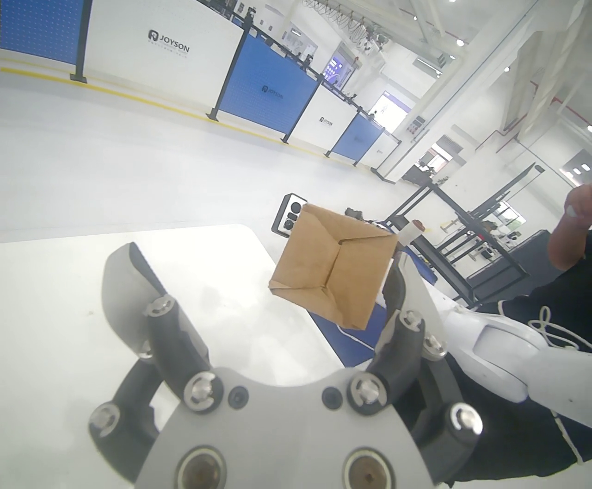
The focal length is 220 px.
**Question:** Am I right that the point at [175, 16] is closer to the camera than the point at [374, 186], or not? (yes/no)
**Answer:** yes

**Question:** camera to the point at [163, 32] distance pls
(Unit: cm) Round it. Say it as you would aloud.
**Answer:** two hundred six centimetres

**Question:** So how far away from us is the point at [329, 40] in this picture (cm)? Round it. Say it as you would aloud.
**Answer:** four hundred forty-four centimetres

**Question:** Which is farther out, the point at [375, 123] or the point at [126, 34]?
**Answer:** the point at [375, 123]

